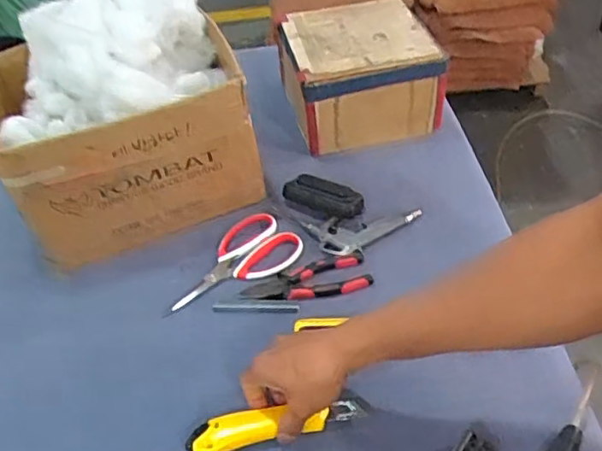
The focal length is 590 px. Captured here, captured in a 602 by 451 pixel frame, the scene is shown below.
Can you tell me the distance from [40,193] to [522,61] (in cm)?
173.8

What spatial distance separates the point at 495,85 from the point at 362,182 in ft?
4.54

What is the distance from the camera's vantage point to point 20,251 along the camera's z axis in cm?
77.5

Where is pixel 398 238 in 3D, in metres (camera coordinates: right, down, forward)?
(0.123, 0.017, 0.753)

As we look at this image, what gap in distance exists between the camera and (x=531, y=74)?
2.02 metres

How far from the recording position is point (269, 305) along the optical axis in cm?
69.5

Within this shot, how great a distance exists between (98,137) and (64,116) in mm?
110

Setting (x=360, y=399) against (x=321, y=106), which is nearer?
(x=360, y=399)

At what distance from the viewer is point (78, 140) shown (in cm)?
65.2

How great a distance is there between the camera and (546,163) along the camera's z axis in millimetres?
1922

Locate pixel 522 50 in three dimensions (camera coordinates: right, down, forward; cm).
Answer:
(72.9, -57.7, 195.4)

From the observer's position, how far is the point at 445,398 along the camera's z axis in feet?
1.93

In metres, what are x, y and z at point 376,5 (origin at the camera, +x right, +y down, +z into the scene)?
(0.117, -0.342, 0.920)

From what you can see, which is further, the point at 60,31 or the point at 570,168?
the point at 570,168

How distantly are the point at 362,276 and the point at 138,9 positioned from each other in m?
0.43

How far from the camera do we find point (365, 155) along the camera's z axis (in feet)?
2.90

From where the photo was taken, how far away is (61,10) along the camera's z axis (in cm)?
71.3

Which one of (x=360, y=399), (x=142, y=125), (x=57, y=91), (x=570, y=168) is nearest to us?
(x=360, y=399)

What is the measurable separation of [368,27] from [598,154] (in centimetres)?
131.2

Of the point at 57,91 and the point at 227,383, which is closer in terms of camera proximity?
the point at 227,383

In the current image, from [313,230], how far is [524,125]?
1463 mm

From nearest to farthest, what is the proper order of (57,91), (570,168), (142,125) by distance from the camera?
1. (142,125)
2. (57,91)
3. (570,168)

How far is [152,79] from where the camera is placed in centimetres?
71.7
